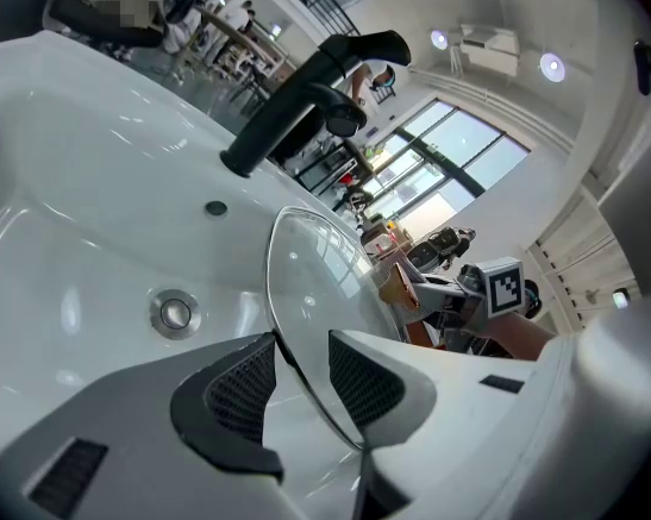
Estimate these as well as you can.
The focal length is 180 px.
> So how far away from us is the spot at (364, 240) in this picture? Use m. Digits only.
3.28
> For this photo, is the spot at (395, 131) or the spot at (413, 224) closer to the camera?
spot at (413, 224)
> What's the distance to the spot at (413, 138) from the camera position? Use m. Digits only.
4.10
